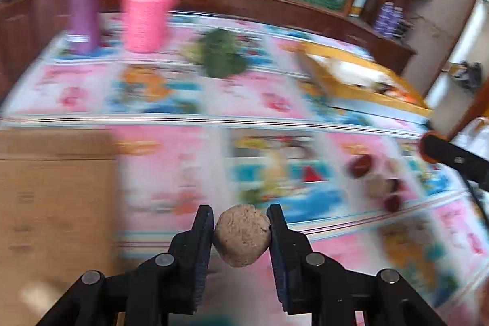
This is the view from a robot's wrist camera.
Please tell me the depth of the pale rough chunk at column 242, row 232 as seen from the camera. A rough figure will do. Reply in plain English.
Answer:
10 cm from the camera.
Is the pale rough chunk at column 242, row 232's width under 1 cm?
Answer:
no
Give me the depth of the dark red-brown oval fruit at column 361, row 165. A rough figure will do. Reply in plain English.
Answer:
About 28 cm.
